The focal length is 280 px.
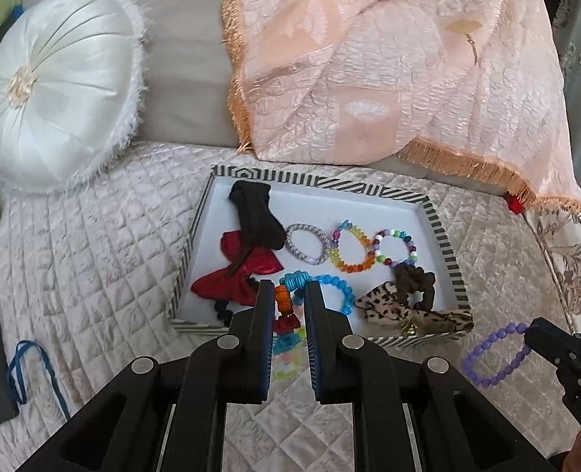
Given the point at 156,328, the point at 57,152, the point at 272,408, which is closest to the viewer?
the point at 272,408

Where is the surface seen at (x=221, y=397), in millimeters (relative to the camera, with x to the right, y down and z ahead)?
(-18, 43, 63)

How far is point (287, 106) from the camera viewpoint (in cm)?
39.0

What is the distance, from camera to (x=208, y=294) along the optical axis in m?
0.263

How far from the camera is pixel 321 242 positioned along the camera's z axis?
35.1 cm

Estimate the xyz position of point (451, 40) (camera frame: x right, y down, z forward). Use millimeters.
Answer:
(279, -331, 331)

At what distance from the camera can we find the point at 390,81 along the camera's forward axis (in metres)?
0.369

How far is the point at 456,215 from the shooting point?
43.9 cm

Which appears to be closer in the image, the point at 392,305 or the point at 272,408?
the point at 272,408

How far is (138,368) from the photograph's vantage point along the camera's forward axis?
6.4 centimetres

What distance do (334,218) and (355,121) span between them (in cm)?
16.4

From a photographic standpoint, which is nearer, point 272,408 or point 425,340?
point 272,408

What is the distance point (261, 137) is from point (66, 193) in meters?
0.340

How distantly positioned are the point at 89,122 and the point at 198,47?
0.709ft

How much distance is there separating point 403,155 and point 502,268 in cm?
26.8

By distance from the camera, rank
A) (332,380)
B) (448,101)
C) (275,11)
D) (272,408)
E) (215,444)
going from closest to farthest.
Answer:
(215,444) → (332,380) → (272,408) → (275,11) → (448,101)

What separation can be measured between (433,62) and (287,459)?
1.821 ft

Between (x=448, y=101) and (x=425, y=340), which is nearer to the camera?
(x=425, y=340)

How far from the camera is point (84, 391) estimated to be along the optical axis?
0.603ft

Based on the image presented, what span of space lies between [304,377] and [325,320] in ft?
0.617

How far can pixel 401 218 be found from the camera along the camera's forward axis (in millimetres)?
404

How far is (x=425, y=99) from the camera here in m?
0.366

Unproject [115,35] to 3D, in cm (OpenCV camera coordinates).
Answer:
(-25.6, -29.1, 26.7)
